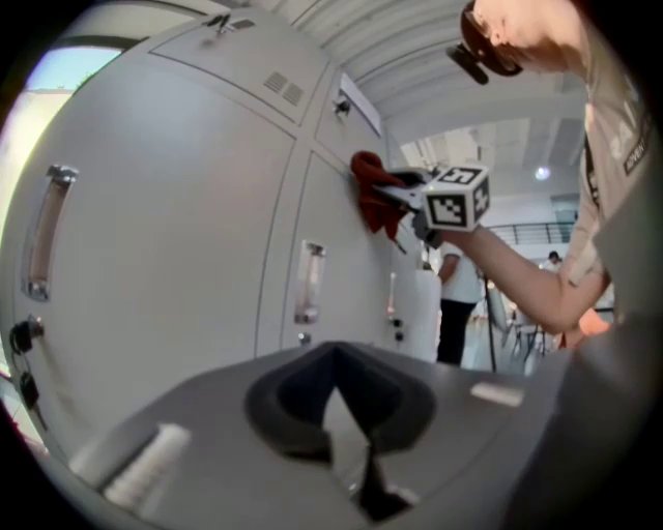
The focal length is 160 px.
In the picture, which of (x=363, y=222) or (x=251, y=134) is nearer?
(x=251, y=134)

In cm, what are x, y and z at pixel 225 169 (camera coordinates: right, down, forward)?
(-11.0, -9.8, 12.6)

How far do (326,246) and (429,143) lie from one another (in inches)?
219.12

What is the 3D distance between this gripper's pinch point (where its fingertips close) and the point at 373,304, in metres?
0.241

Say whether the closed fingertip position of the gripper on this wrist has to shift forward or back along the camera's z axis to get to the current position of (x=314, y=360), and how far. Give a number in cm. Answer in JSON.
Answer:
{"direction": "back", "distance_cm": 2.8}

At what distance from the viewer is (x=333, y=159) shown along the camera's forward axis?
250 millimetres

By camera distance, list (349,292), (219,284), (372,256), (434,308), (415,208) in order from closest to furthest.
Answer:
(219,284) → (415,208) → (349,292) → (372,256) → (434,308)

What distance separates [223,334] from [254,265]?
0.076 meters

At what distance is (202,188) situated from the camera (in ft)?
0.368

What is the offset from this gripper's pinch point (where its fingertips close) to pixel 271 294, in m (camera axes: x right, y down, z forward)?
(-0.076, -0.020, 0.056)

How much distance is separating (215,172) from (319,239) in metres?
0.151

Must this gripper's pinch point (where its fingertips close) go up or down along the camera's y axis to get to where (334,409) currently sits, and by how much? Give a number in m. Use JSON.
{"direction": "down", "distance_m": 0.217}

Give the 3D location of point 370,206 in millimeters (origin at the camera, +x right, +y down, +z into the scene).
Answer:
(74, -117, 298)

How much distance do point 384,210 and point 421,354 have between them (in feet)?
2.591

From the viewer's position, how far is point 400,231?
19.16 inches

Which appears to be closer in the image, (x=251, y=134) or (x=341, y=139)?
(x=251, y=134)

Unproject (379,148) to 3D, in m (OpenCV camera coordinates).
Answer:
(0.147, -0.371, 0.419)

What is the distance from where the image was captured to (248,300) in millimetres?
146

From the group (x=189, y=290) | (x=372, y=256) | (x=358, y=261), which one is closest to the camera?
(x=189, y=290)

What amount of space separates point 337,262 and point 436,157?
19.635 feet

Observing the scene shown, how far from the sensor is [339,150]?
0.265m

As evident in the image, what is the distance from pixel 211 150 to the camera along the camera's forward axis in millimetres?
113

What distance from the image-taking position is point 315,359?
0.274 feet

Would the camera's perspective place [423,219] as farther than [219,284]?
Yes

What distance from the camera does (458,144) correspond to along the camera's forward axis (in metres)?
3.128

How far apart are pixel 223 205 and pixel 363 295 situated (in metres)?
0.269

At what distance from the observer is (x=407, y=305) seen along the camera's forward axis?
0.532 m
